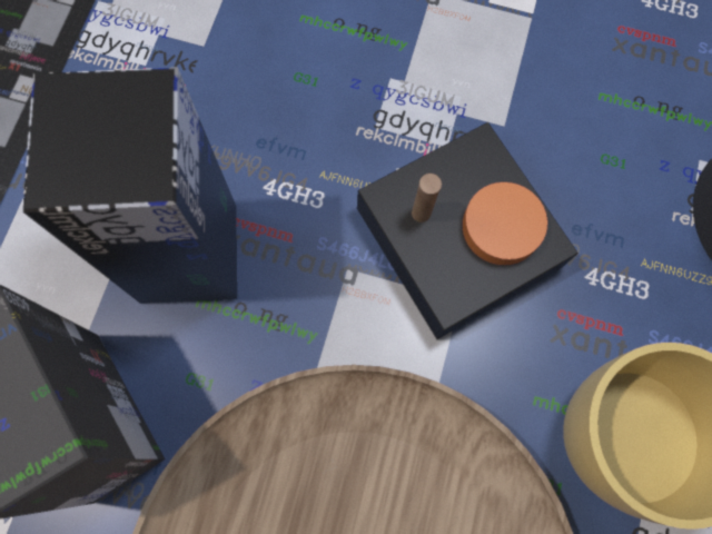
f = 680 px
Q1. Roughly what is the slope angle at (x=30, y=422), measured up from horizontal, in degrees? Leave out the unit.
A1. 0

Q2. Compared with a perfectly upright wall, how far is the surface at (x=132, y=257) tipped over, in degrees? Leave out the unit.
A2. 0

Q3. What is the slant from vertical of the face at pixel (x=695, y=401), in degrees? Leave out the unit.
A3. 9

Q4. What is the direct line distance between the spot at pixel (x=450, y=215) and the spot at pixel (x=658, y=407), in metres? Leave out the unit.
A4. 0.12

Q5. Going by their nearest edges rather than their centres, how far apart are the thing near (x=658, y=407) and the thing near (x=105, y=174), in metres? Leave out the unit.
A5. 0.15

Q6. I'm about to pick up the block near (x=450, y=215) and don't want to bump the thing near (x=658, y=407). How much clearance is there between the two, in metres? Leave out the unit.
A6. 0.04

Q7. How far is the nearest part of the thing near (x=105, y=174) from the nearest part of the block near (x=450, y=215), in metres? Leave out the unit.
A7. 0.06

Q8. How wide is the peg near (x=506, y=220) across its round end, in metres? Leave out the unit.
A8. 0.03

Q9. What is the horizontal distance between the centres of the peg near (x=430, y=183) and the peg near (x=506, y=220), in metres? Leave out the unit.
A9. 0.04

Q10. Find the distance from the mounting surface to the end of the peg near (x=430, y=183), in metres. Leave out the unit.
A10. 0.03

